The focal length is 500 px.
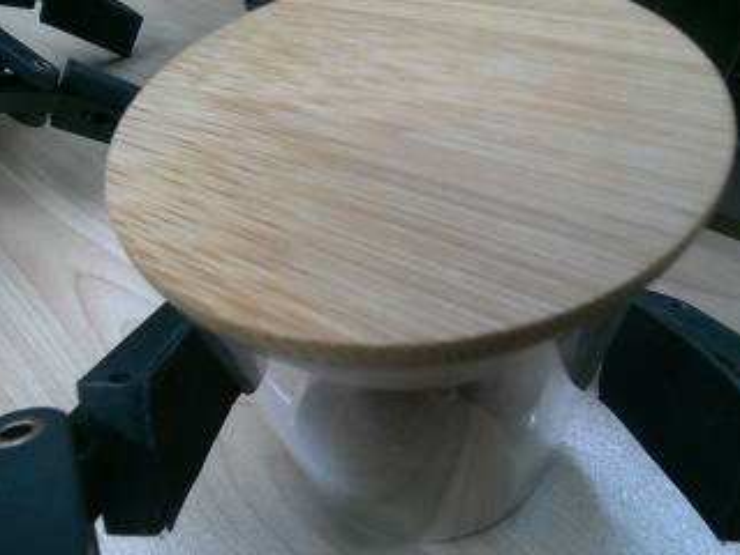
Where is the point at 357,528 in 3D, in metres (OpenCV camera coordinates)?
(-0.003, 0.054, 0.108)

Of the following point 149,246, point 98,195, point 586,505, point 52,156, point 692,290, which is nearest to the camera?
point 149,246

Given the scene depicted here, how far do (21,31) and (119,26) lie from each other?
0.089 metres

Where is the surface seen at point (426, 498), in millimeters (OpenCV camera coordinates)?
(8, 33, 74)

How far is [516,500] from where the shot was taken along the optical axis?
0.100 m

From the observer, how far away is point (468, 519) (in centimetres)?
8.8

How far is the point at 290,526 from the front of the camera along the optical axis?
0.364 ft

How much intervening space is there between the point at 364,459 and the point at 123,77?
24.8 centimetres

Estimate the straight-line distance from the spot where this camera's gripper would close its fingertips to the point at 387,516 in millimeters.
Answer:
44

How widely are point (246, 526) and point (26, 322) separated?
0.329ft

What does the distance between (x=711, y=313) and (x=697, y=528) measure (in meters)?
0.056

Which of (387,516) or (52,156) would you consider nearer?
(387,516)

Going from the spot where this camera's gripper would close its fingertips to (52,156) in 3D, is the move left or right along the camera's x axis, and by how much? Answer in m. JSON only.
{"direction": "left", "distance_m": 0.144}

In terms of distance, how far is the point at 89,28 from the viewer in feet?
0.799

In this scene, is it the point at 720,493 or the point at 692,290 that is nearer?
the point at 720,493

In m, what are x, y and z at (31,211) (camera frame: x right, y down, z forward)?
(-0.128, -0.025, 0.191)

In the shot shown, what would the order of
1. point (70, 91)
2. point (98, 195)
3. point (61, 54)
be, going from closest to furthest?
point (70, 91) < point (98, 195) < point (61, 54)

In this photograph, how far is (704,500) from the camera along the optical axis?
65mm

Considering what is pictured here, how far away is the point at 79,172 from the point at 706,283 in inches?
8.79

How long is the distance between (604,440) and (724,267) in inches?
2.57

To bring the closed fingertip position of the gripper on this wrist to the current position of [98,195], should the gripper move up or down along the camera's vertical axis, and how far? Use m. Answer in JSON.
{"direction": "up", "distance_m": 0.038}

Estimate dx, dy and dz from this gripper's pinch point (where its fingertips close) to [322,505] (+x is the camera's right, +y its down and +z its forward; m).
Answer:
(-0.021, 0.045, 0.000)

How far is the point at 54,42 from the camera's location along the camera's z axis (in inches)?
10.86

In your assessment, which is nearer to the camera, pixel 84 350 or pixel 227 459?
pixel 227 459

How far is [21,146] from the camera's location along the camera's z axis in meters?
0.219

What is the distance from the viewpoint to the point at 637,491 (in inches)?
4.19

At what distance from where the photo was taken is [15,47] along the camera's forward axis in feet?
0.513
